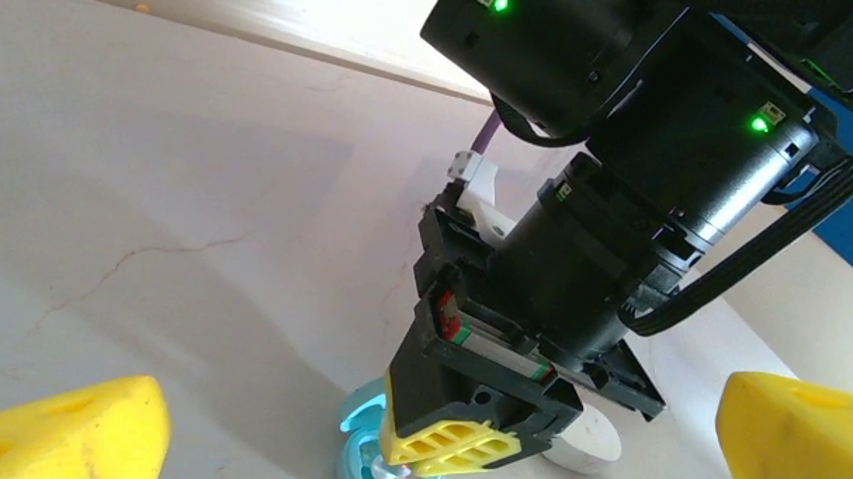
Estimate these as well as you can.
To center the white case near (588, 441) on the tool axis, the gripper moves nine centimetres to the right and twenty-one centimetres down.
